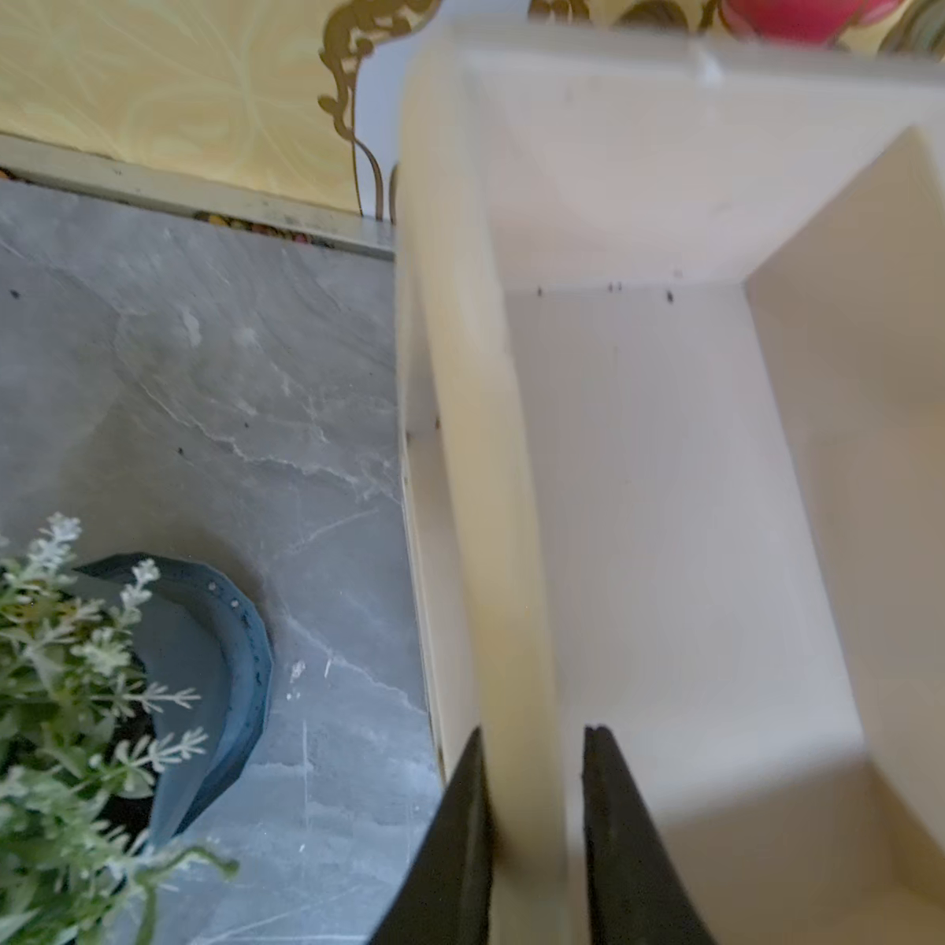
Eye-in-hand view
1. How far would the fingers have to move in a straight line to touch the potted plant? No need to be exact.
about 0.17 m
